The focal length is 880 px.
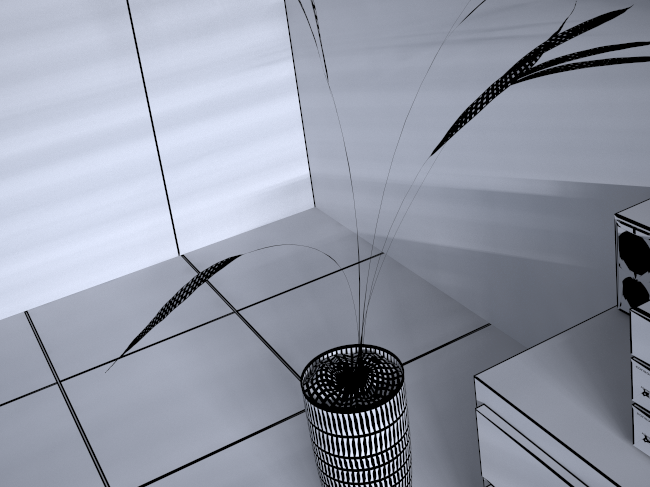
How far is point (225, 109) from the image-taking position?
3.33m

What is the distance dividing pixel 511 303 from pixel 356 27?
102cm

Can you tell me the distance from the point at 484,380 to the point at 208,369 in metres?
1.17

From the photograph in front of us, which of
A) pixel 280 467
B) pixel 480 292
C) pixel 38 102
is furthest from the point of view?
pixel 38 102

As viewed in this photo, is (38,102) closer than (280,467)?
No

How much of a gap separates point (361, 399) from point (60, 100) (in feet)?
5.64

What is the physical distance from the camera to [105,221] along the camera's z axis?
10.7ft

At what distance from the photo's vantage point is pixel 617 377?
1.77 meters

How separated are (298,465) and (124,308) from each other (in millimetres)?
1080

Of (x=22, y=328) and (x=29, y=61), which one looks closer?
(x=29, y=61)

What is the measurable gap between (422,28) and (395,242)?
881mm

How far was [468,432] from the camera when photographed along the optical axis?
7.79 feet

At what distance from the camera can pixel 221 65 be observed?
3256 millimetres

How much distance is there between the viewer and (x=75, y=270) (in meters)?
3.27

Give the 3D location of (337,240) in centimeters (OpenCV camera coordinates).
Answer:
(5, -1, 340)

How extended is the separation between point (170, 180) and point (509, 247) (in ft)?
4.51

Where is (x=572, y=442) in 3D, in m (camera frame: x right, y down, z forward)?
(0.43, 0.34, 1.63)

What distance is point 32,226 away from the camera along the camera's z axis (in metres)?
3.13

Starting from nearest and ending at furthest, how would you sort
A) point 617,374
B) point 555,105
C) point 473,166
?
1. point 617,374
2. point 555,105
3. point 473,166

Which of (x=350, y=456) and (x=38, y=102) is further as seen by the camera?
(x=38, y=102)

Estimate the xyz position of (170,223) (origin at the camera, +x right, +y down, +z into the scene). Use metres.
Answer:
(-0.59, -0.08, 3.39)

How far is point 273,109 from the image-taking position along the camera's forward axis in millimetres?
3431

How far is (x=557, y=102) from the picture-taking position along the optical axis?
2.14m
